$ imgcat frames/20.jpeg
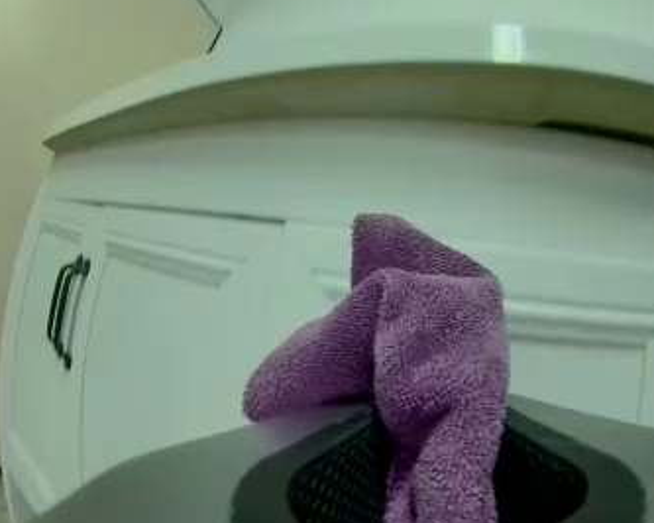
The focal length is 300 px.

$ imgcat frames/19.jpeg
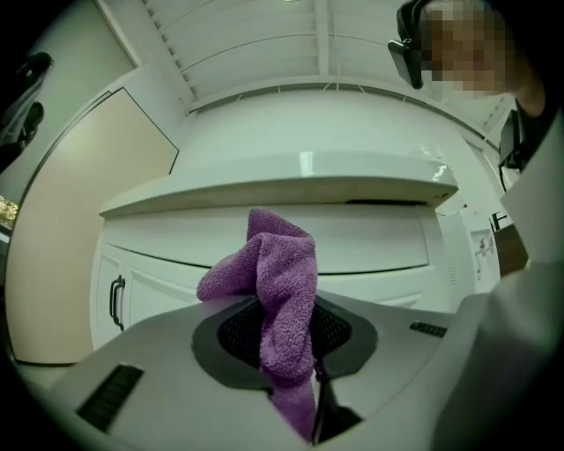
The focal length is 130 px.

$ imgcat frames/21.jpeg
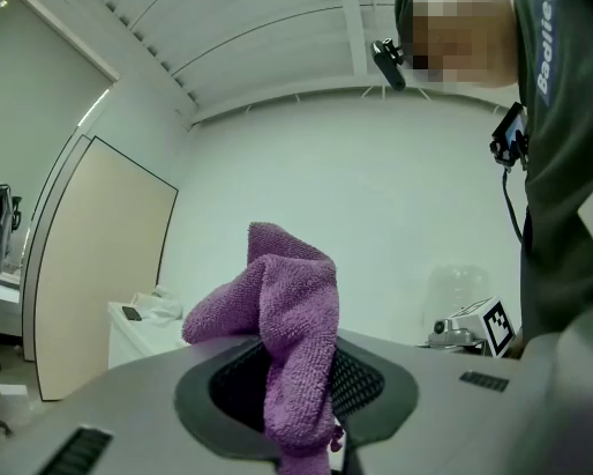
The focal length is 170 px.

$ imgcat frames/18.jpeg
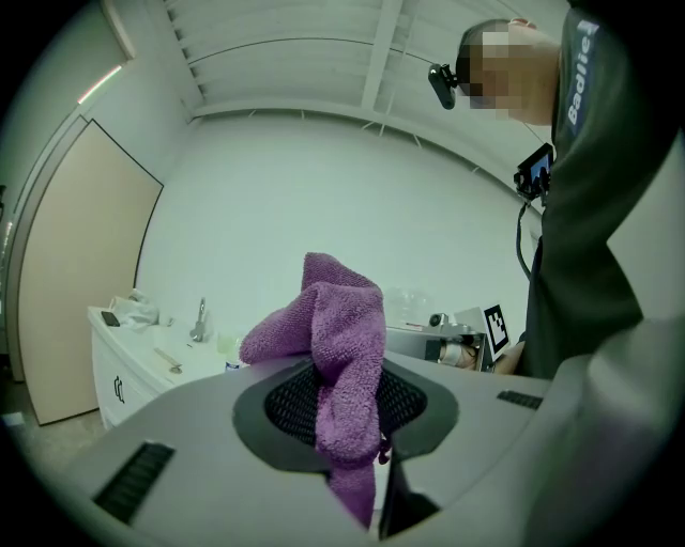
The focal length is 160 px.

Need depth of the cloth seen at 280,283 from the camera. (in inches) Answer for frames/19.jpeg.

2.9 inches.

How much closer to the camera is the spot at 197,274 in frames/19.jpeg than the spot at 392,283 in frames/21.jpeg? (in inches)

23.4 inches.

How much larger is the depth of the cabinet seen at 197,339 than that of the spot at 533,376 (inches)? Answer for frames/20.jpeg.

4.3 inches.

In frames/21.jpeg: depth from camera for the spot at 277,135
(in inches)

52.2 inches.

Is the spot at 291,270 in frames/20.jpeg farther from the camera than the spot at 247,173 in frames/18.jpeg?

No.

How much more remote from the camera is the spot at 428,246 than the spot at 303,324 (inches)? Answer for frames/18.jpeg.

37.6 inches.

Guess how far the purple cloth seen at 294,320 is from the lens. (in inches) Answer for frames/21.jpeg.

2.9 inches.

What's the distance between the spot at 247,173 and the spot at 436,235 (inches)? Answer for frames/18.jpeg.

58.3 inches.

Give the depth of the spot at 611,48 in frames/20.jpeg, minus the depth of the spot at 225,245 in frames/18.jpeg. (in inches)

-30.6 inches.

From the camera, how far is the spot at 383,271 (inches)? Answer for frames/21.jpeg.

31.3 inches.

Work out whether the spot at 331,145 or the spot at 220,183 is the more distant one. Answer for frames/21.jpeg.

The spot at 220,183.

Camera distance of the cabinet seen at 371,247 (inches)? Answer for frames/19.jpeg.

6.1 inches.

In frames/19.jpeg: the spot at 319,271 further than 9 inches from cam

No.

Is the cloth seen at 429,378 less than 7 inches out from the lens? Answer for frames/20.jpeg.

Yes.

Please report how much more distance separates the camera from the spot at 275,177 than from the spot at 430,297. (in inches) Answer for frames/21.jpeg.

23.8 inches.

